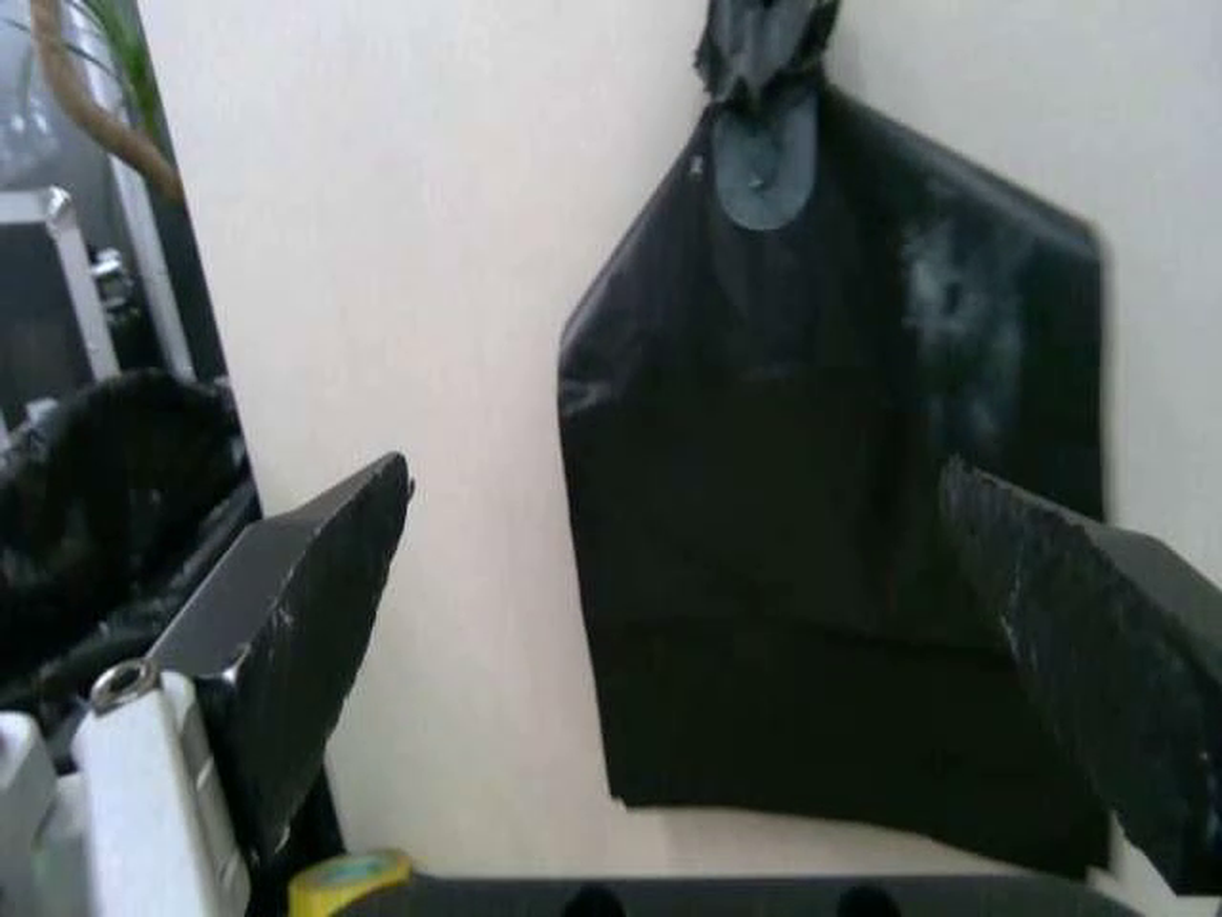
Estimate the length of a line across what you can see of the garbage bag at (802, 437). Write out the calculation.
Real size ~ 29.9 cm
Edges: (562, 438), (1098, 436)
Apparent size = sqrt((1098 - 562)**2 + (438 - 436)**2) = 536 px
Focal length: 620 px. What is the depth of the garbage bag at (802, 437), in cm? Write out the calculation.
Distance = focal length * real size / apparent size = 620 * 29.9 / 536 = 34.6 cm
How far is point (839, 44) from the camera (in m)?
0.337
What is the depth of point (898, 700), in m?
0.374
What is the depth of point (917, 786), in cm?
37.7
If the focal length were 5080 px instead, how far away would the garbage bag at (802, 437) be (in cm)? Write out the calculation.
Distance = focal length * real size / apparent size = 5080 * 29.9 / 536 = 283.4 cm
